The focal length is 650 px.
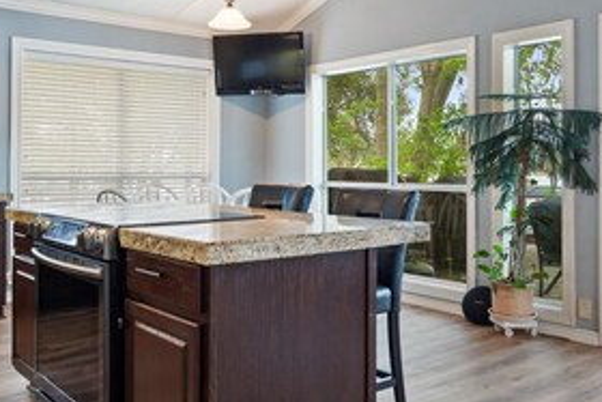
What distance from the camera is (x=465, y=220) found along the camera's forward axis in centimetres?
507

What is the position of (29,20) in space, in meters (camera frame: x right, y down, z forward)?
(-2.28, -1.52, 5.22)

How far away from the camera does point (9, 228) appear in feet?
15.8

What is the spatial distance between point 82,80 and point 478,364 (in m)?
4.01

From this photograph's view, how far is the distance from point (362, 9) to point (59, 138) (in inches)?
114

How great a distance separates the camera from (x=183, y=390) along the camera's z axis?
6.14ft

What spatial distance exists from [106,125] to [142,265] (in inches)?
160

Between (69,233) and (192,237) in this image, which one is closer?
(192,237)

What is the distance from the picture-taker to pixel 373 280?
7.14 feet

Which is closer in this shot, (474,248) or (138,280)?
(138,280)

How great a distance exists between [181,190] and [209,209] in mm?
3514

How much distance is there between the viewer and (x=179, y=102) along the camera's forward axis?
6.24 metres

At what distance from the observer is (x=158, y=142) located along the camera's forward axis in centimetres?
612

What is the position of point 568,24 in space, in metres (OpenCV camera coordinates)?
(1.74, -1.16, 4.23)

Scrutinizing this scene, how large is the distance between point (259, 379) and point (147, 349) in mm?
388

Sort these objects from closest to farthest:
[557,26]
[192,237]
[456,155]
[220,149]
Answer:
1. [192,237]
2. [557,26]
3. [456,155]
4. [220,149]

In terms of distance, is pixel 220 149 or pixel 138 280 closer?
pixel 138 280

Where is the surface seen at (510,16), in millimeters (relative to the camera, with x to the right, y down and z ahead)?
(1484, -1325, 4579)

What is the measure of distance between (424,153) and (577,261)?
1.57 metres

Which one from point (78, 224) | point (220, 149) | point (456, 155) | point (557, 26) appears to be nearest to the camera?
point (78, 224)

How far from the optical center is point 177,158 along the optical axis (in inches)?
246

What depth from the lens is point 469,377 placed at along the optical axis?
3499 mm

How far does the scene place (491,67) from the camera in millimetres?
4734
